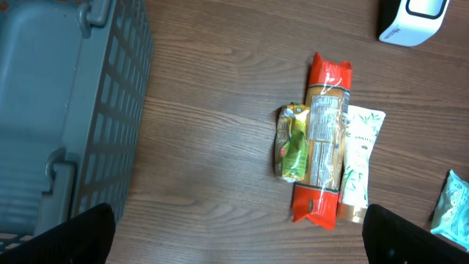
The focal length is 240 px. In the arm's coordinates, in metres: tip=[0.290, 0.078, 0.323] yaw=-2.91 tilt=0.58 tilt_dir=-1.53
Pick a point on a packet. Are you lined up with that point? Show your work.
Packet: pixel (292, 147)
Spot straight below the gripper: (211, 171)
Offset right in the image ≈ 0.129 m
Offset up in the image ≈ 0.043 m
Image right, in the arm's axes = (cos(yaw), sin(yaw)) = (cos(-2.91), sin(-2.91)) = (-0.973, -0.230)
Image up, in the arm's axes = (-sin(yaw), cos(yaw)) = (0.230, -0.973)
Move = offset right · image right + offset up · image up = 0.129 · (-0.973, -0.230) + 0.043 · (0.230, -0.973) = (-0.116, -0.072) m
Target = tip + move = (0.290, 0.078) + (-0.116, -0.072) = (0.174, 0.006) m
Length of the move = √((-0.116)² + (-0.072)²) = 0.137 m
Lined up (within 0.02 m)? 0.137 ≥ 0.02, so no
